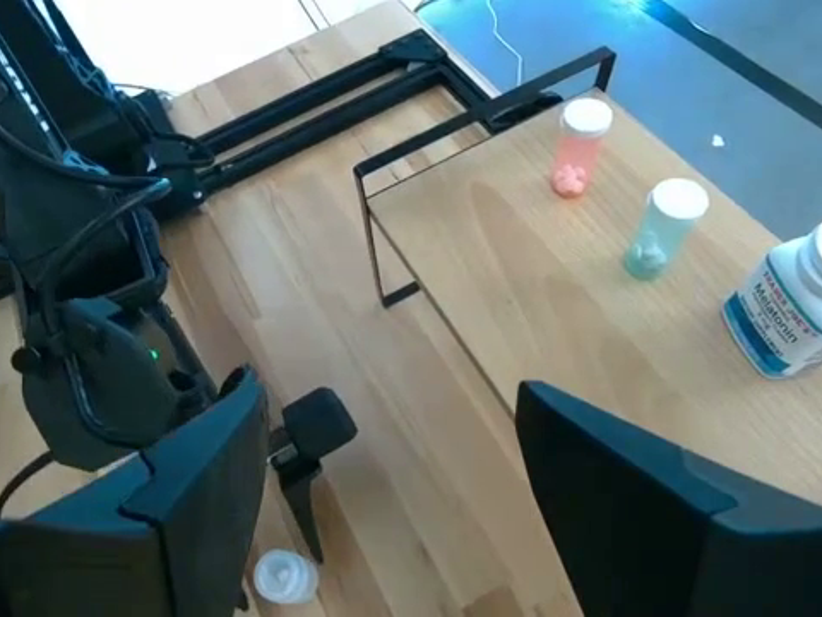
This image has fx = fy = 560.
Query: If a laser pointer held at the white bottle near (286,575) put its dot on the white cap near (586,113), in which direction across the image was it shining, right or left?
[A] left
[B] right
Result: [B] right
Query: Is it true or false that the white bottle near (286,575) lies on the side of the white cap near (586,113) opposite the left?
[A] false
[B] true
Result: [A] false
